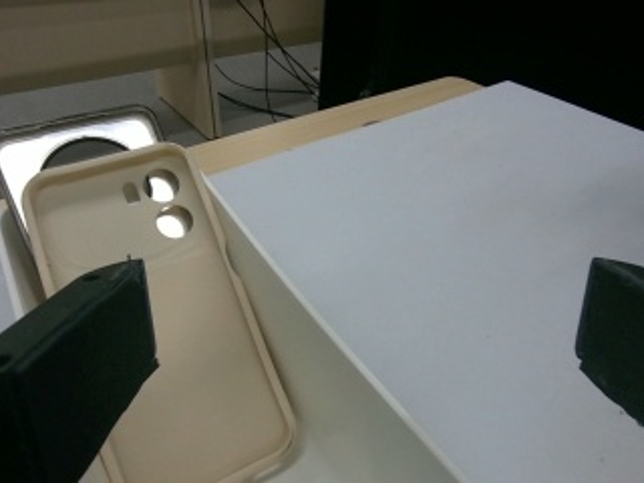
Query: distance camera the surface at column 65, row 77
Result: Close to 1.40 meters.
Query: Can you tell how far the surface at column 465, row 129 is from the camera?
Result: The surface at column 465, row 129 sits about 0.51 meters away.
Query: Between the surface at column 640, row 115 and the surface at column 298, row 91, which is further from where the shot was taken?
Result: The surface at column 298, row 91, I'd say.
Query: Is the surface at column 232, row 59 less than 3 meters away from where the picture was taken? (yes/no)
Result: yes
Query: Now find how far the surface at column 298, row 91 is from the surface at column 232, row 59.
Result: That's roughly 0.48 meters.
